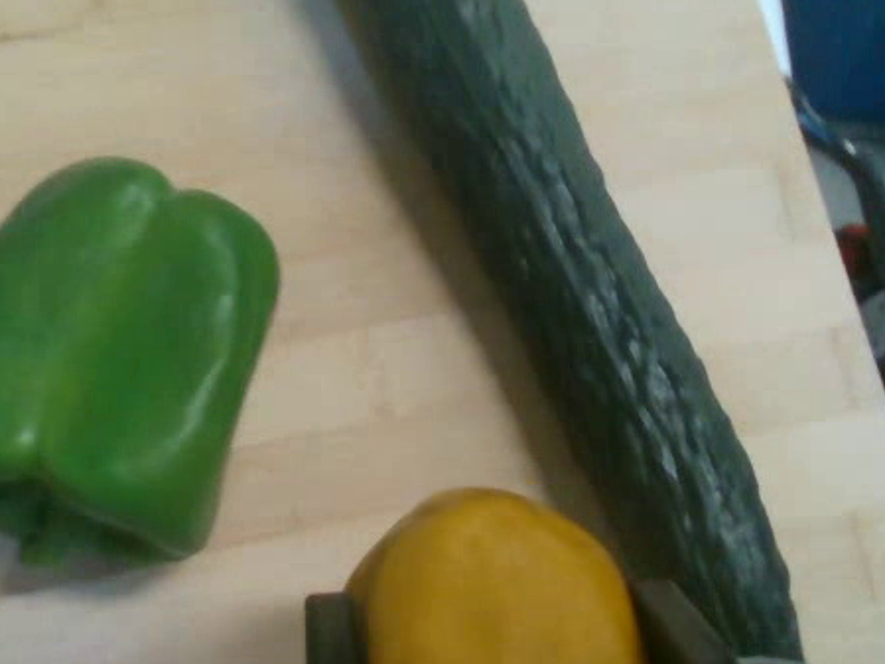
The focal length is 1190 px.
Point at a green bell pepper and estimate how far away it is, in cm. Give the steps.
Location: (101, 357)
Edges: (34, 560), (147, 166)
Span in pixels = √((147 - 34)² + (560 - 166)²) = 410 px
True span ≈ 8.9 cm
Depth = focal length · true span / span in pixels = 1190 · 8.9 / 410 = 25.8 cm
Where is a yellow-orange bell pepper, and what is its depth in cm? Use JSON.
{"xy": [511, 653], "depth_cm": 16.6}
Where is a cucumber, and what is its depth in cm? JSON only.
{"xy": [570, 276], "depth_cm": 27.7}
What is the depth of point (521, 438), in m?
0.304
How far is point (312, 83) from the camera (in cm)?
31.9
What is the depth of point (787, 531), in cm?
30.5
